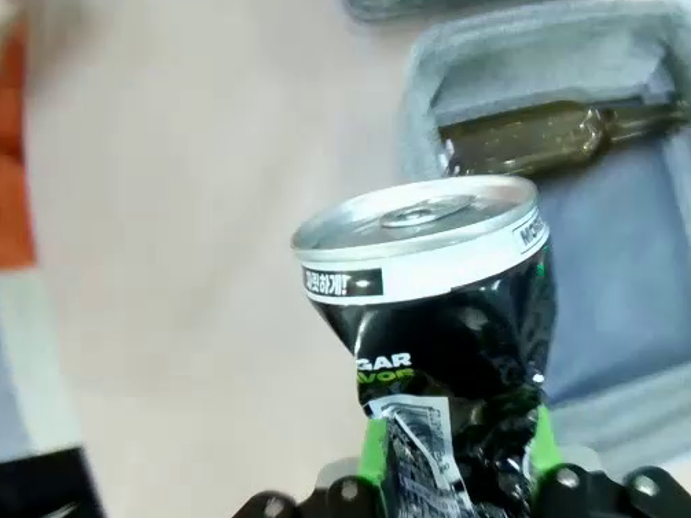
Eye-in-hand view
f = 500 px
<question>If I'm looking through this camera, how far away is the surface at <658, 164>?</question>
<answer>31.2 cm</answer>
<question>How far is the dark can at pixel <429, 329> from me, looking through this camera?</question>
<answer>10.4 cm</answer>
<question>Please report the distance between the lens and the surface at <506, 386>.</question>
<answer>10.9 cm</answer>
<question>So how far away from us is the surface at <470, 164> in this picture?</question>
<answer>28.8 cm</answer>
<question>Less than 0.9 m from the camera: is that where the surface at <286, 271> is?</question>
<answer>Yes</answer>
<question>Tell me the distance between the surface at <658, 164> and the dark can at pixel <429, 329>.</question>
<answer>30.9 cm</answer>
